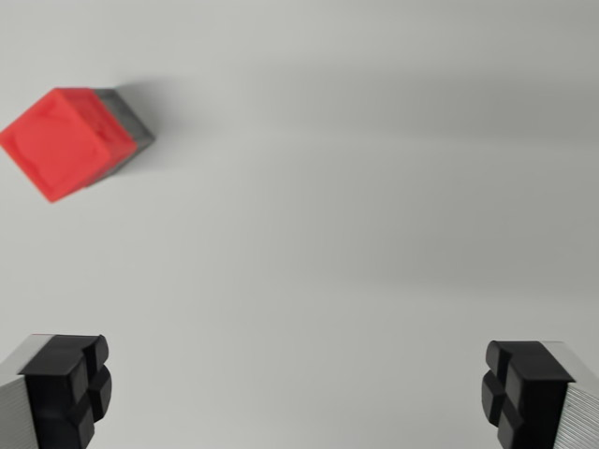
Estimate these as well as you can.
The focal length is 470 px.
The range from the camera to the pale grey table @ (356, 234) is 435 mm.
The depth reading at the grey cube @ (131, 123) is 385 mm.
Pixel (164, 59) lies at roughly 392 mm from the camera.
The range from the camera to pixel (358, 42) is 391 mm.
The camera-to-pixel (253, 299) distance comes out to 450 mm.
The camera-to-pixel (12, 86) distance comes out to 395 mm.
